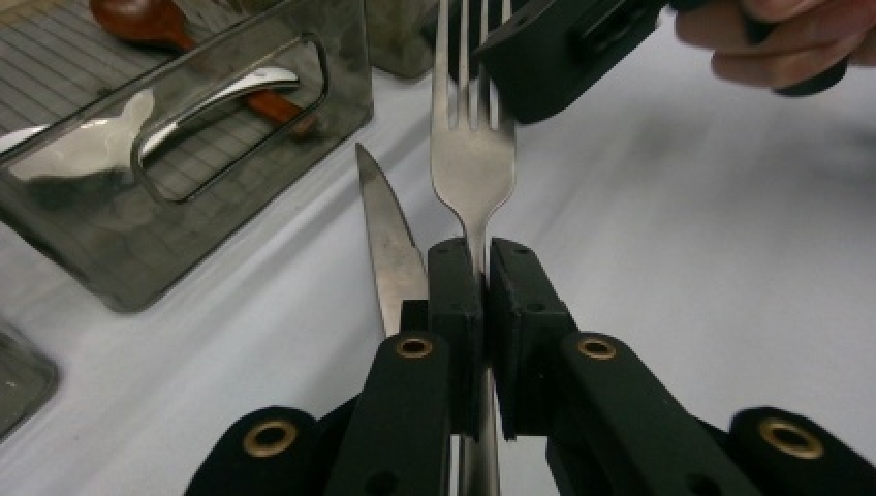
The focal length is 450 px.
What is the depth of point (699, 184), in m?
0.216
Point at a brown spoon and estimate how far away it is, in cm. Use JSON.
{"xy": [143, 21], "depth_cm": 25.3}
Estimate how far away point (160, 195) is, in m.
0.151
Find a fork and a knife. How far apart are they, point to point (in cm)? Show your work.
Fork: at (472, 141), depth ≈ 13.5 cm
Knife: at (397, 259), depth ≈ 18.5 cm
Offset across the image ≈ 4.5 cm
Depth offset = 18.5 − 13.5 = 5.0 cm
Distance = √(offset across the image² + depth offset²) = √(4.5² + 5.0²) = 6.7 cm
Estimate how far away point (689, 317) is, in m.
0.176
